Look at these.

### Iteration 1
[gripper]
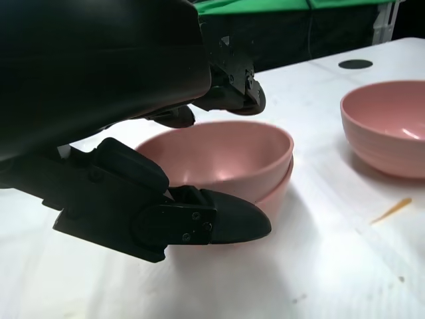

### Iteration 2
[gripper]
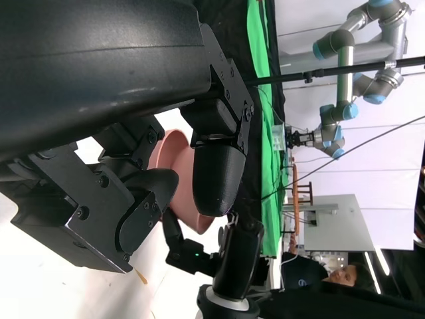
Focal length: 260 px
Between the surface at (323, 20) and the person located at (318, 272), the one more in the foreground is the person located at (318, 272).
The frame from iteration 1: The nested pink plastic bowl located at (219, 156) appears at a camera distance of 25.6 centimeters.
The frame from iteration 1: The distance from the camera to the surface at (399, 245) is 18.4 centimeters.
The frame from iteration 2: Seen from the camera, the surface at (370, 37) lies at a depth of 216.9 centimeters.
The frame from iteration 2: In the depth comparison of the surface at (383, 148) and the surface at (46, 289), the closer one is the surface at (46, 289).
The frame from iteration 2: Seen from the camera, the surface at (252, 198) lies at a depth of 115.8 centimeters.
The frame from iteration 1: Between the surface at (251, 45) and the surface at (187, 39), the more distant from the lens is the surface at (251, 45).
